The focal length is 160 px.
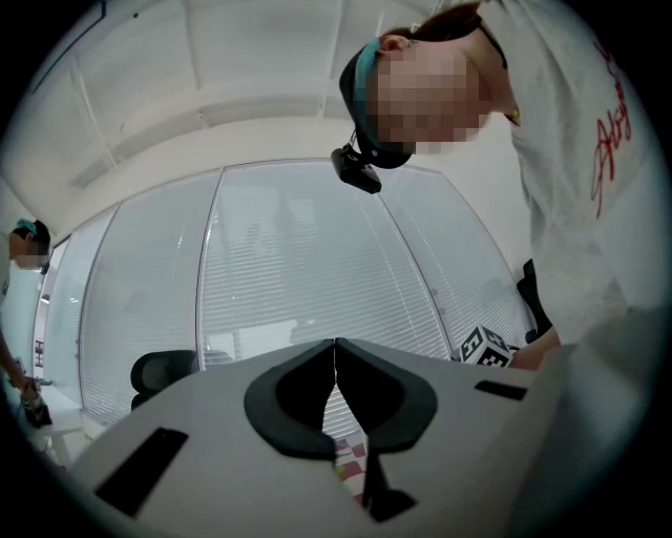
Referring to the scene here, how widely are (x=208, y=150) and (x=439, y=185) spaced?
2252mm

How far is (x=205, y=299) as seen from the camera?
1.865 ft

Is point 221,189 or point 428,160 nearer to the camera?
point 221,189

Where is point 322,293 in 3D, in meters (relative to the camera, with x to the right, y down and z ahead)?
(-0.054, 0.119, 0.686)

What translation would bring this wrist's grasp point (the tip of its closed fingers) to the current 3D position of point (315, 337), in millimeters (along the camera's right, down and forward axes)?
(-87, 233, 491)

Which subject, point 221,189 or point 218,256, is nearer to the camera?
point 218,256

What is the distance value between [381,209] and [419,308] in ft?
2.15

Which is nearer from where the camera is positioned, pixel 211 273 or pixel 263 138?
pixel 211 273

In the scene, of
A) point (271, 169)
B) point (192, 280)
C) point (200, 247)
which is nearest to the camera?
point (192, 280)

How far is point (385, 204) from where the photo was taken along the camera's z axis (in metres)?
1.02

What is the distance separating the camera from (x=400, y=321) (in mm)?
688

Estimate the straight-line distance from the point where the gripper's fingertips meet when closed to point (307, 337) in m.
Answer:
0.55

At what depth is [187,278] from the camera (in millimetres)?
580

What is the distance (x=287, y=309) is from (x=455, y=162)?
7.735ft

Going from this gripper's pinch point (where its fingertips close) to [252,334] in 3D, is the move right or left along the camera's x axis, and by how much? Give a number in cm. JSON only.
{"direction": "left", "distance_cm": 33.6}

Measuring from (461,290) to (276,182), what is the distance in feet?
4.51

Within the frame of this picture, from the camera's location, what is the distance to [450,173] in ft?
5.03

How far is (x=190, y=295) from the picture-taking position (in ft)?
1.82

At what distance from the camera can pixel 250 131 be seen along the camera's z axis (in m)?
1.24

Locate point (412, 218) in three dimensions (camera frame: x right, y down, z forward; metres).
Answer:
(0.534, -0.338, 1.013)

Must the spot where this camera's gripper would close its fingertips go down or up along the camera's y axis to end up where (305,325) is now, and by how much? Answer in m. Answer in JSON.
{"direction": "down", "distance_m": 0.185}

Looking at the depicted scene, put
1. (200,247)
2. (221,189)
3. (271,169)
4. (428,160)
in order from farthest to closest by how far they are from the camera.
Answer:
(428,160), (271,169), (221,189), (200,247)

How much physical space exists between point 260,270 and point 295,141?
51.50 inches

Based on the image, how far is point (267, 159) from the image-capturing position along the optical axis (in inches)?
40.94

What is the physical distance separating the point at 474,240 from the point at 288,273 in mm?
1446

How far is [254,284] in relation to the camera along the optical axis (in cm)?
64.8

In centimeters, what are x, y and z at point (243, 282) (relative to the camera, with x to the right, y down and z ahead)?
(-40.5, 6.8, 63.9)
